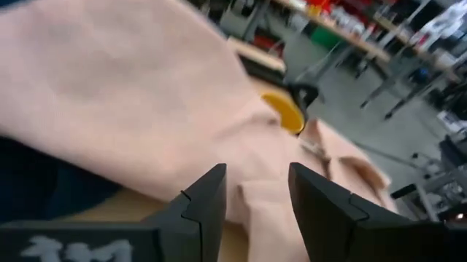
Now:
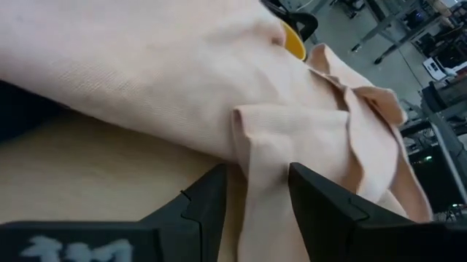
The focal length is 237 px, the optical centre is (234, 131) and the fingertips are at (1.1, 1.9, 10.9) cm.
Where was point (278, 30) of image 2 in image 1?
[272, 115]
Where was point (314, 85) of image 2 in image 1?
[304, 157]
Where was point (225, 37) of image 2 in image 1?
[230, 131]
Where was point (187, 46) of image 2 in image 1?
[201, 144]
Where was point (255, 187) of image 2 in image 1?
[255, 242]
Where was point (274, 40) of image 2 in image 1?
[271, 121]
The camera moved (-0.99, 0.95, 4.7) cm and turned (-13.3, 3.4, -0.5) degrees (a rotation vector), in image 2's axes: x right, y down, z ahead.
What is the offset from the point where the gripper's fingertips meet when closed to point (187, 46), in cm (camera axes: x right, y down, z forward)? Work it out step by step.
Same point in image 1: (201, 144)
Lens distortion: small
Without the rotation = (201, 144) rotated by (13.3, -3.4, 0.5) degrees = (186, 88)
Parallax in y = 88 - 46 = 42 px
Pixels from centre = 88 - 131 = -43 px
Depth = (focal length * move down - pixels from centre * move ahead) / parallax = (237 * 0.95 - (-43) * 4.7) / 42 = (225.15 - (-202.1)) / 42 = 427.25 / 42 = 10.2 cm
Right of the camera = (x - centre x) * depth / focal length = (187 - 234) * 10.2 / 237 = -2.0 cm
Down from the camera = (y - centre y) * depth / focal length = (46 - 131) * 10.2 / 237 = -3.7 cm
From the fingertips = (right, down, depth) - fingertips = (-2.0, -3.7, 10.2) - (1.1, 1.9, 10.9) = (-3.1, -5.6, -0.7) cm
Between the fingers? no
